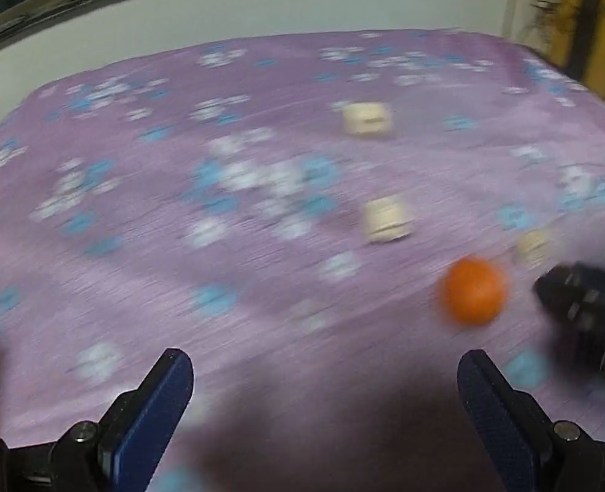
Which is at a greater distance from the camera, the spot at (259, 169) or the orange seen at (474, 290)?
The spot at (259, 169).
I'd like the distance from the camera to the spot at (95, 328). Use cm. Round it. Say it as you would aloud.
Eighteen centimetres.
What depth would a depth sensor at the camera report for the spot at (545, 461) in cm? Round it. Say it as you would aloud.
Six centimetres.
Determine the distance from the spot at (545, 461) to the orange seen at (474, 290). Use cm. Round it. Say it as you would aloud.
Eleven centimetres.
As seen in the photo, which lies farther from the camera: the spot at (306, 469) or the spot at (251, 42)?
The spot at (251, 42).
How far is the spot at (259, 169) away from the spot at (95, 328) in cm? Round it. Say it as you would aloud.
Fourteen centimetres.
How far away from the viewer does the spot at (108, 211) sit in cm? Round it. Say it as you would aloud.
Twenty-four centimetres.
